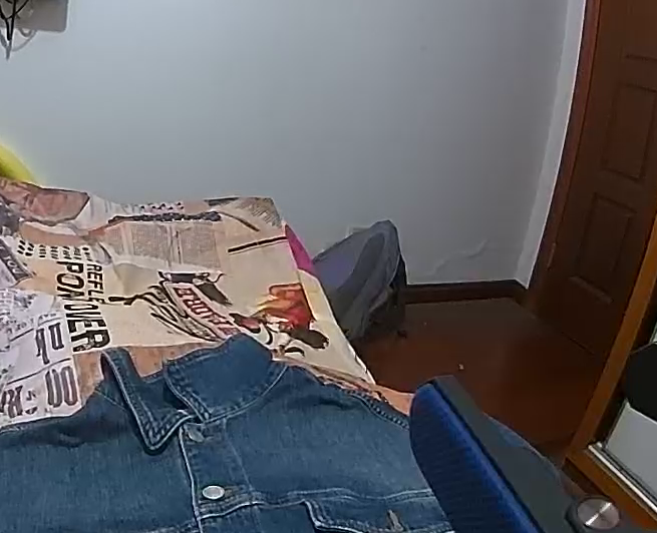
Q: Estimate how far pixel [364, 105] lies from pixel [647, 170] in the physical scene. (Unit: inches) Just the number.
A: 40.0
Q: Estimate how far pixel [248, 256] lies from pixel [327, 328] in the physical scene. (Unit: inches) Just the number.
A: 7.0
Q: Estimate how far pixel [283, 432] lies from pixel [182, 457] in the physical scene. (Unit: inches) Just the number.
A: 3.7
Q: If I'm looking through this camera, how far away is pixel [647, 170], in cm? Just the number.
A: 191.0
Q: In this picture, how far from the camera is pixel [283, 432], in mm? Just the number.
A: 532
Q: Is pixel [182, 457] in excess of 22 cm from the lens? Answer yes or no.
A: Yes.
